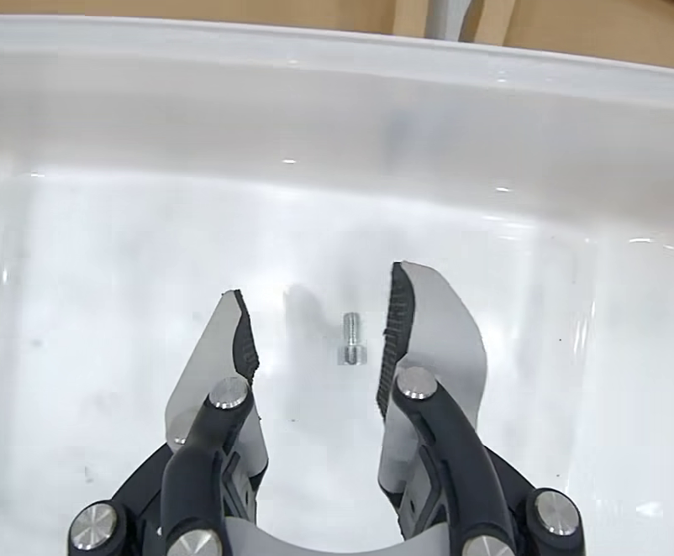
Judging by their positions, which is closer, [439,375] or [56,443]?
[439,375]

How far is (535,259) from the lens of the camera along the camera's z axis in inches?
6.71

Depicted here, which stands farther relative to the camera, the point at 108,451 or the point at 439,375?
the point at 108,451

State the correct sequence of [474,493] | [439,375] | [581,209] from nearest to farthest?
[474,493], [439,375], [581,209]

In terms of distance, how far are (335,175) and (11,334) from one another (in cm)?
16.5

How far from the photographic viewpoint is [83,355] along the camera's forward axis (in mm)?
186

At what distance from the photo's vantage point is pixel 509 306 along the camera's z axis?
6.74 inches

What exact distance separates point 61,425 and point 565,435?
0.747 feet

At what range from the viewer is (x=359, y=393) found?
0.176 metres

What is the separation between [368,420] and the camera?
0.577 ft

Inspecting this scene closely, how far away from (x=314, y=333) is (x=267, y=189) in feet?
0.218

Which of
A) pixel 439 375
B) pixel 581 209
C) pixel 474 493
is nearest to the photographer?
pixel 474 493

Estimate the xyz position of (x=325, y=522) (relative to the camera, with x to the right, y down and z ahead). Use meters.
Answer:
(-0.007, 0.110, 0.177)

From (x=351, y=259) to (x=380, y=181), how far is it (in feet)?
0.118

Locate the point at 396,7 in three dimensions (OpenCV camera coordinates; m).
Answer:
(0.022, -0.109, 0.159)

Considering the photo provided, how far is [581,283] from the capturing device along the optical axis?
16.9 cm

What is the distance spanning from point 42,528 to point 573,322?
0.263 m

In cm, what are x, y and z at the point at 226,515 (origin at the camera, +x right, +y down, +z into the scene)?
(-2.0, 4.2, 7.0)

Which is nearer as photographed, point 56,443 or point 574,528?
point 574,528

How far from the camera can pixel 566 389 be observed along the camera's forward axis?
169 millimetres

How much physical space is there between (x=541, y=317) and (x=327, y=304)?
9.5cm

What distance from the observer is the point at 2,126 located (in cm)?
17.6

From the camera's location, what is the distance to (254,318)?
0.180m
